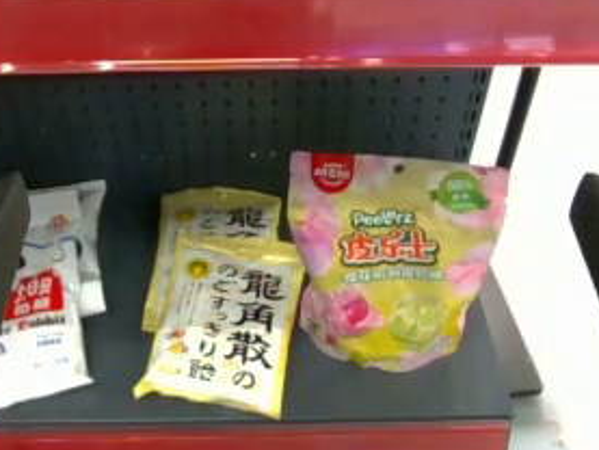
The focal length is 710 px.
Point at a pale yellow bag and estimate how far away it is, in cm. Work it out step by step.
Pixel: (225, 321)
Opposite edges: (165, 311), (289, 333)
Span in pixels = sqrt((289 - 165)**2 + (333 - 311)**2) = 126 px
Physical span ~ 12.4 cm
Depth = focal length * physical span / span in pixels = 710 * 12.4 / 126 = 69.9 cm
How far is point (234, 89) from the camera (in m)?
0.768
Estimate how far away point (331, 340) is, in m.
0.683
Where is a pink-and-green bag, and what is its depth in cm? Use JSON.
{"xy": [394, 256], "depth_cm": 62.7}
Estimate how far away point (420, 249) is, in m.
0.621
